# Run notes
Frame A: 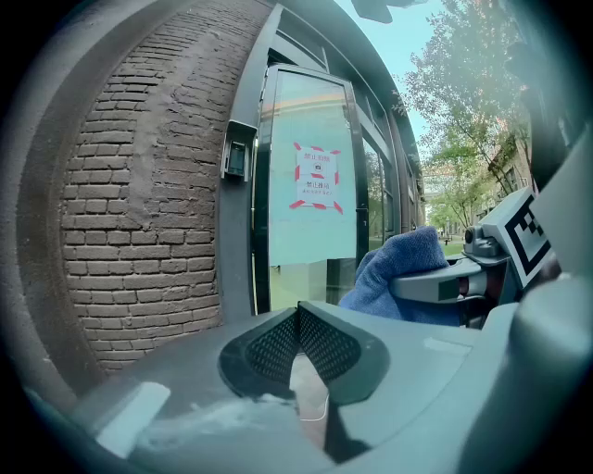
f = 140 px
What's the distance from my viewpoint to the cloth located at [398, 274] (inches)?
5.5
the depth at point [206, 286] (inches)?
22.9
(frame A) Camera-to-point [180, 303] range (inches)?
19.5
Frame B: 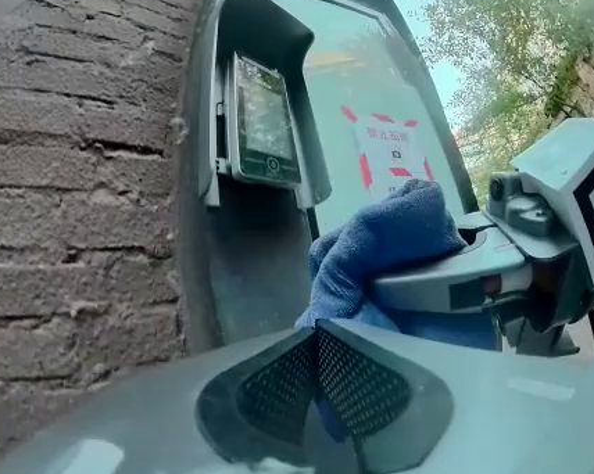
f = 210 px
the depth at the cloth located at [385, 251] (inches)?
5.1
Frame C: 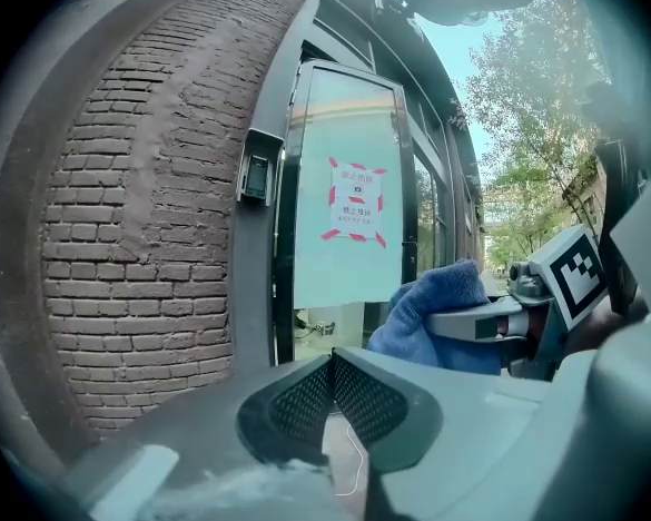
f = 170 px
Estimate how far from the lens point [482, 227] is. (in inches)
137.7
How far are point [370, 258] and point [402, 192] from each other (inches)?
19.0
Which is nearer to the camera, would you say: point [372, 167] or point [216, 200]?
point [216, 200]
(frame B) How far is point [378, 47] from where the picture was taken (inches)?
29.6
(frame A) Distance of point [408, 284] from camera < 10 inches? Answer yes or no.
yes
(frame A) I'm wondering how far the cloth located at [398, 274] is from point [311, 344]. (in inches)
5.0
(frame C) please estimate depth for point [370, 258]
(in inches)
36.0
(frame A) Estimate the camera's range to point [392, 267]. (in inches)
5.6
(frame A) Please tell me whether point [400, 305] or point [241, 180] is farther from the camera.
point [241, 180]
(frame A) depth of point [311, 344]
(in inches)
3.1
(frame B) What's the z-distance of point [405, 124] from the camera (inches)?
25.9
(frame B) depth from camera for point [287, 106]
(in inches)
8.7
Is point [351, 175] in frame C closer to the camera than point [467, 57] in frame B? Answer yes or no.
yes
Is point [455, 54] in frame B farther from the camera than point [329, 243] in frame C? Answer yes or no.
yes
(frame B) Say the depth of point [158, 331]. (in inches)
8.4
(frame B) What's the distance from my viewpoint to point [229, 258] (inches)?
7.0
